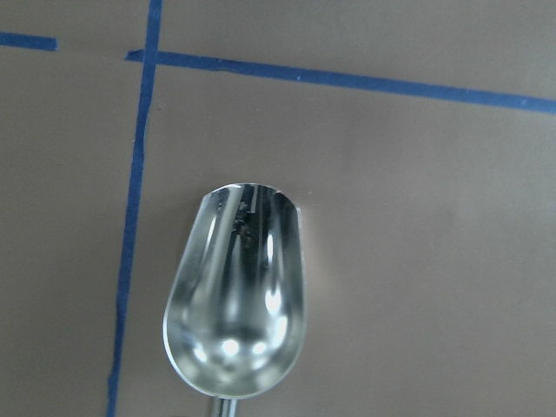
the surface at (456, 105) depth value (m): 0.303
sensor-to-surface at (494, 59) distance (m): 0.300
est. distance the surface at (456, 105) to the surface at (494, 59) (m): 0.044
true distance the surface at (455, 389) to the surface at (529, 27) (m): 0.285
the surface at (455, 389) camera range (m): 0.321
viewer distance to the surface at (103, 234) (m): 0.317
